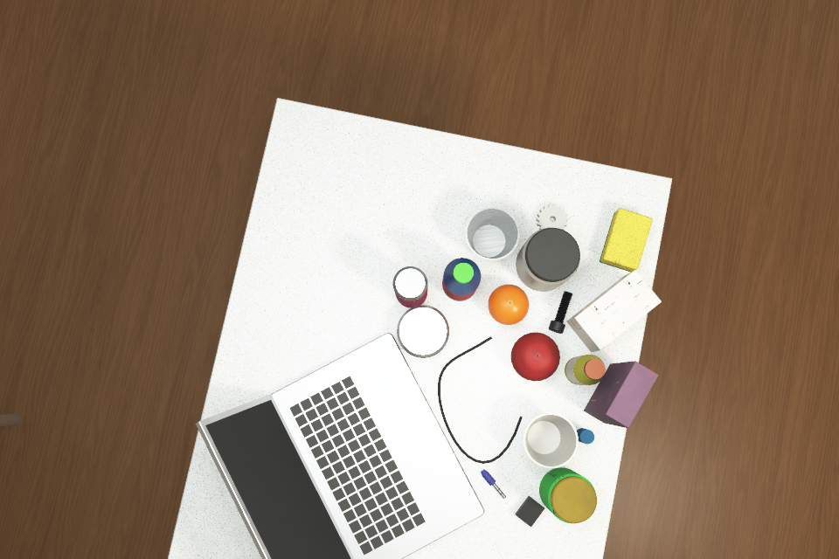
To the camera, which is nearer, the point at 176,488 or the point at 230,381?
the point at 230,381

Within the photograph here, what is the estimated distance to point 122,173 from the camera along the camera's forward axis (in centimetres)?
234.4

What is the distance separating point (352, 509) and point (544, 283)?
47.5cm

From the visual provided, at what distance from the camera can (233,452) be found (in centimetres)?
130.3

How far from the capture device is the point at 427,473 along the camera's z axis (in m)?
1.444

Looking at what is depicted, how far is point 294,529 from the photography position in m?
1.334

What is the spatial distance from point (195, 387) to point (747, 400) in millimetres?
1399

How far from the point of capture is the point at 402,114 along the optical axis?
7.737 ft

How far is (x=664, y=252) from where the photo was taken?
2.311 m

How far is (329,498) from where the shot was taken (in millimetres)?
1441

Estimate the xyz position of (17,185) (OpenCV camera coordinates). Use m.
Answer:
(-1.051, -0.245, 2.342)

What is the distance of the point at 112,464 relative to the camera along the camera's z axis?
2.257 meters

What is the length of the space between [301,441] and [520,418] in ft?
1.174

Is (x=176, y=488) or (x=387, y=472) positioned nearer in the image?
(x=387, y=472)

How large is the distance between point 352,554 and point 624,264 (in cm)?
63.9

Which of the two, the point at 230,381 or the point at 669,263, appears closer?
the point at 230,381

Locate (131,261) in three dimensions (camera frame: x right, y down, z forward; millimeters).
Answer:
(-744, -46, 2317)

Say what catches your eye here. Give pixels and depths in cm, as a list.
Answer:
- can (410, 286): 135.7 cm
- plug (492, 482): 144.2 cm
